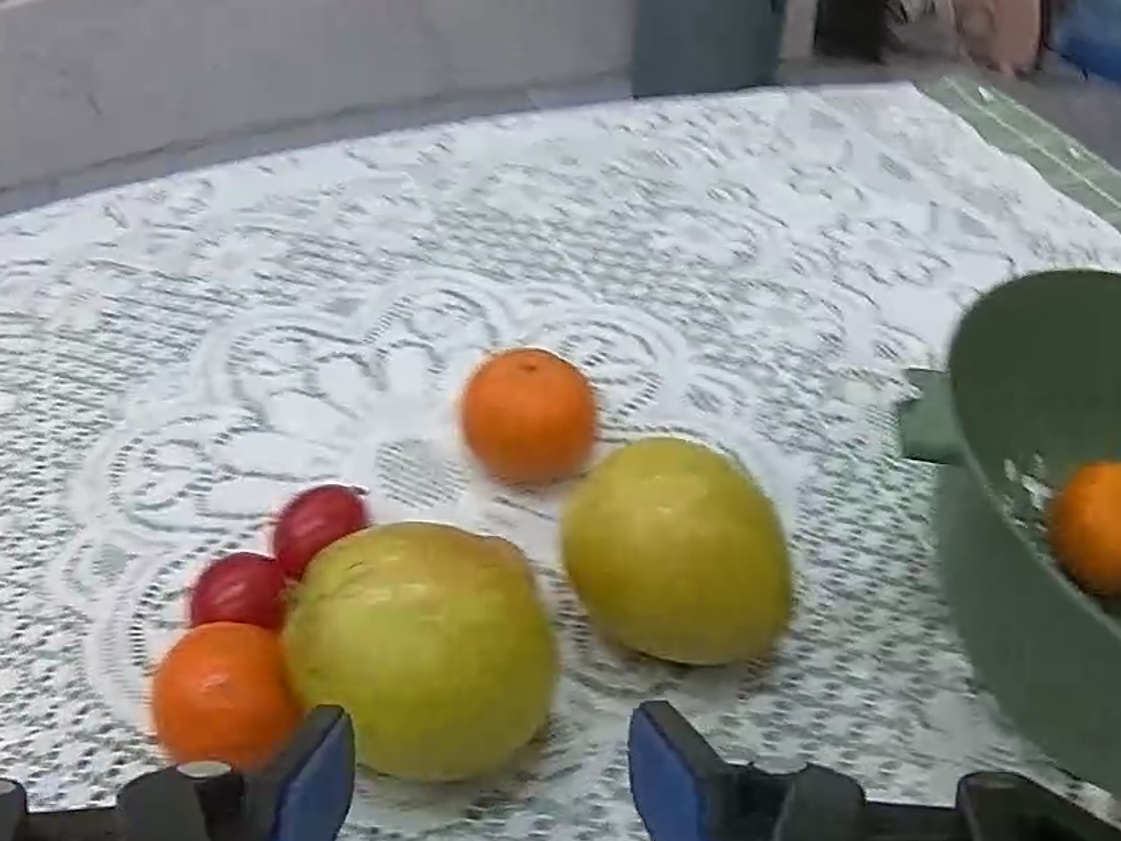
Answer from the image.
- For someone facing the lens head-on, which arm, right or left, could reach the red tomato located at 244,589 without crossing their body?
[A] right [B] left
- A
- Numbering them 1 and 2 from the left in this photo, which gets number 1, the red tomato located at 244,589 or the orange located at 524,403?
[A] the red tomato [B] the orange
- A
- If the photo is rotated 90 degrees clockwise, which ends up farther right: the red tomato located at 244,589 or the orange located at 524,403?
[A] the orange [B] the red tomato
- A
